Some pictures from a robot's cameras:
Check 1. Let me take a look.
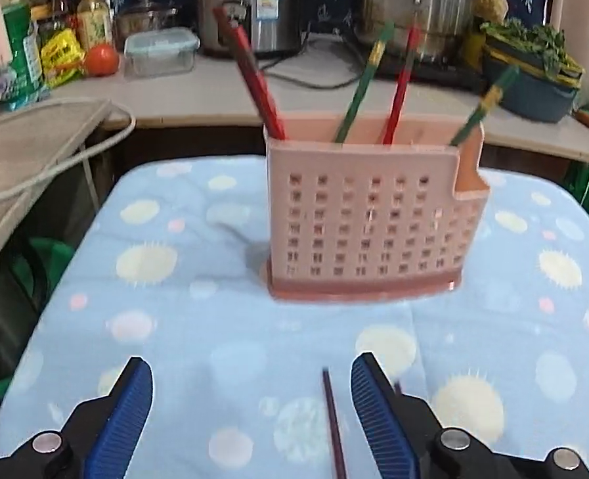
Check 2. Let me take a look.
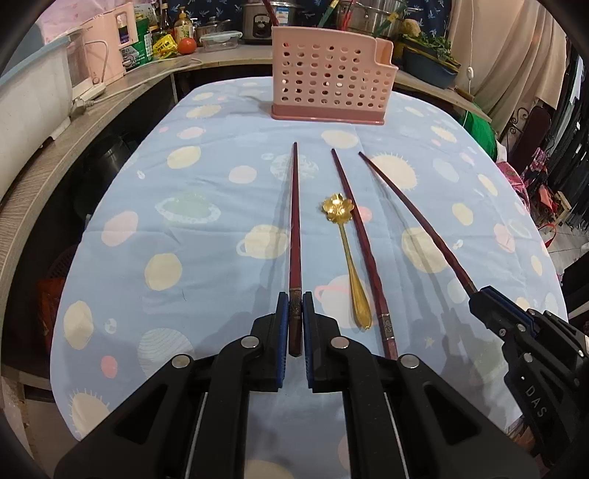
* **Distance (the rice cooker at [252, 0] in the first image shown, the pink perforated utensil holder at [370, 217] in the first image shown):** 64.5 centimeters
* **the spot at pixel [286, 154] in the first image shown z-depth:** 26.6 centimeters
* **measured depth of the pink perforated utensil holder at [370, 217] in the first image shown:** 30.2 centimeters
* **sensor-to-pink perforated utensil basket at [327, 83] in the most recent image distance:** 26.4 centimeters
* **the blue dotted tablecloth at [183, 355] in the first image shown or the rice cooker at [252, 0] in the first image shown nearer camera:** the blue dotted tablecloth
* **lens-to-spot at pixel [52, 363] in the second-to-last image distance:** 27.6 centimeters
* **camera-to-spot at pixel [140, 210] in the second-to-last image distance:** 44.7 centimeters
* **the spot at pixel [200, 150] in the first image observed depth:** 63.9 centimeters
